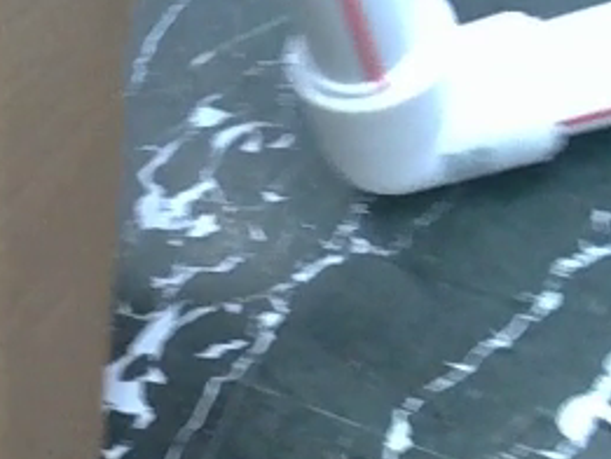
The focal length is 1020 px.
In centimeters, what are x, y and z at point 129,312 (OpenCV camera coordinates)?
(-4.6, 2.2, 26.3)

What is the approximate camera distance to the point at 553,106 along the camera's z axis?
0.235 m

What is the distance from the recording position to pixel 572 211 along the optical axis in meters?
0.247

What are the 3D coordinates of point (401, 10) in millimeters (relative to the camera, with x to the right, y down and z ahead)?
(17, -40, 202)

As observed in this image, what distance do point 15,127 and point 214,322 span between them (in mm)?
122

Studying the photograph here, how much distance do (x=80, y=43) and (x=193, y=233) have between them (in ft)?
0.374

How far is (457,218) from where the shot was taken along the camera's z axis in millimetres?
253

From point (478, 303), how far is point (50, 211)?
4.55 inches

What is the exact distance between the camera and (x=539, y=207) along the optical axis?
25.0 cm

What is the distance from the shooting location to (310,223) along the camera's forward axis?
26.2 centimetres

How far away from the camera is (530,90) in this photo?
0.234 m

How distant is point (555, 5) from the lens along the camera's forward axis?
0.274m

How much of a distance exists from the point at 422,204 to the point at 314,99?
0.051 metres

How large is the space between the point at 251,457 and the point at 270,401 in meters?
0.014

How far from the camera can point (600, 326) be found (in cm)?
23.3

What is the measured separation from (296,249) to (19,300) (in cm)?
11.3

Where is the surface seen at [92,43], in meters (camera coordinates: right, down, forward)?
(-0.035, -0.030, 0.165)

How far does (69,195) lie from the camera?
0.167 m
